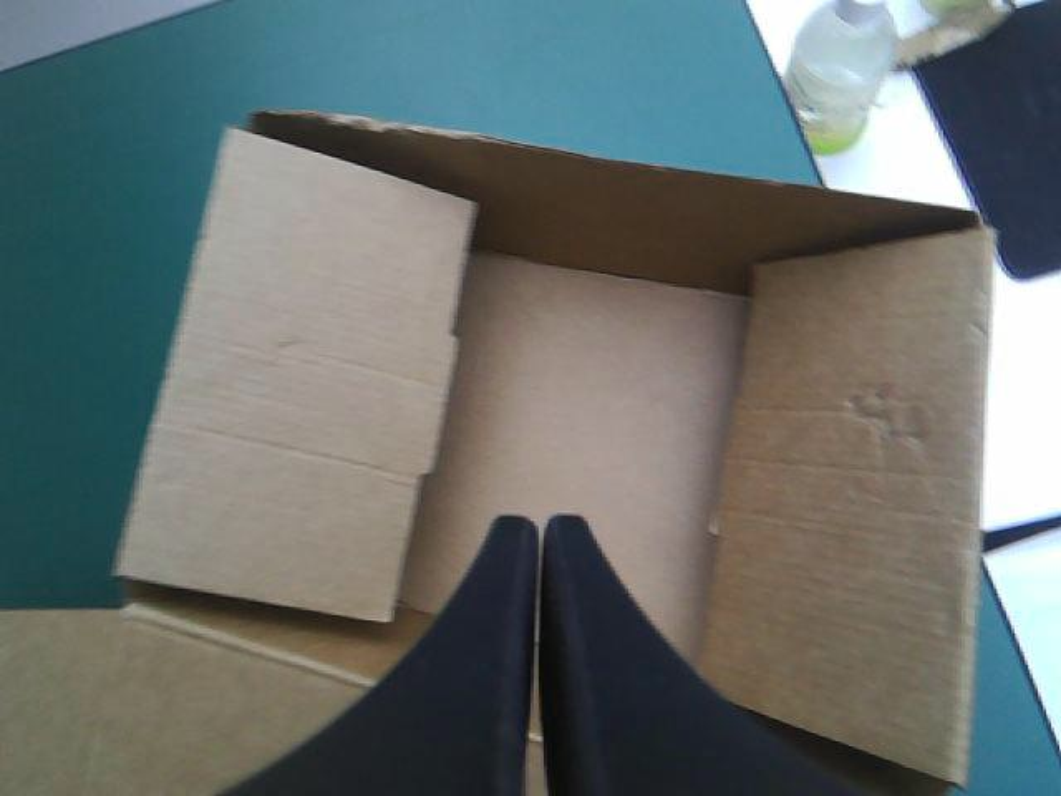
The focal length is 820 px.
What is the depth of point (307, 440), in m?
0.298
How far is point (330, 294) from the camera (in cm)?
30.9
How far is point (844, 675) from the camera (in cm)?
28.5
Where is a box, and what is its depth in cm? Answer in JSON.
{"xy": [786, 514], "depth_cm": 32.5}
